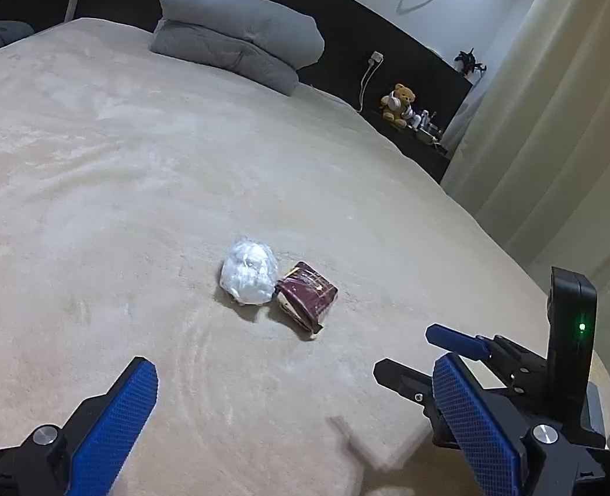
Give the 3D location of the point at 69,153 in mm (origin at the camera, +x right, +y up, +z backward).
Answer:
(-270, 111, -342)

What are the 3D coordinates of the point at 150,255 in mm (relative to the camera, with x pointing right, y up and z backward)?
(-133, -5, -290)

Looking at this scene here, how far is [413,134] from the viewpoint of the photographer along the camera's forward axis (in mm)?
2040

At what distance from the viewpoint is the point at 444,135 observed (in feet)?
7.397

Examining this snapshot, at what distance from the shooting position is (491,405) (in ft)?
0.268

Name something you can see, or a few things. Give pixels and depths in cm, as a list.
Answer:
- beige bed (63, 236): 25.1 cm
- crumpled white plastic wad (248, 272): 29.6 cm
- dark red wrapper packet (306, 297): 32.1 cm

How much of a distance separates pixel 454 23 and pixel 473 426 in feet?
8.347

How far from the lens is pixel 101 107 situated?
1.616ft

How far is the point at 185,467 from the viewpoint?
0.166 metres

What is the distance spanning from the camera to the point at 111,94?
0.560 meters

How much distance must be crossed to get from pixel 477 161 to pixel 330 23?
1137 mm

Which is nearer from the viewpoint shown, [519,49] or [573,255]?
[573,255]

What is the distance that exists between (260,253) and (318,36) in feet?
4.468

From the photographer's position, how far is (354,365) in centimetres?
30.7

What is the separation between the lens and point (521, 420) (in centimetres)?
7.5

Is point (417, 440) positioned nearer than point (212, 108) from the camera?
Yes

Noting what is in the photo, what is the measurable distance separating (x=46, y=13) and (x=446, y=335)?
1981 millimetres

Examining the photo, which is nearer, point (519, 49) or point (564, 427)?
point (564, 427)
